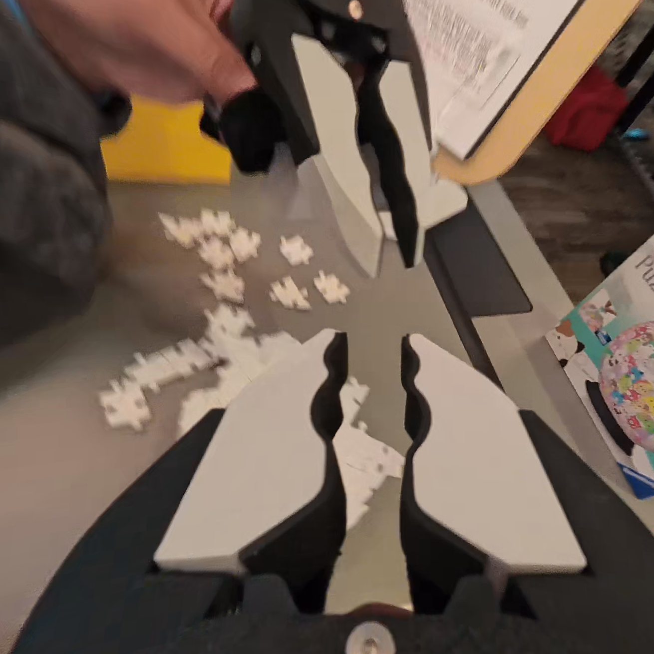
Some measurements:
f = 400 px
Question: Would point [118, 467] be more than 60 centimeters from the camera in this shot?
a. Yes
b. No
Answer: b. No

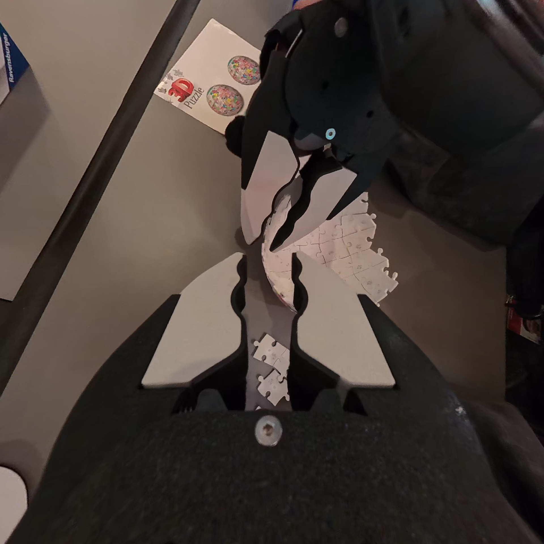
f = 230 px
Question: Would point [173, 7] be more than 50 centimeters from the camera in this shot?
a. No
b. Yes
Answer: a. No

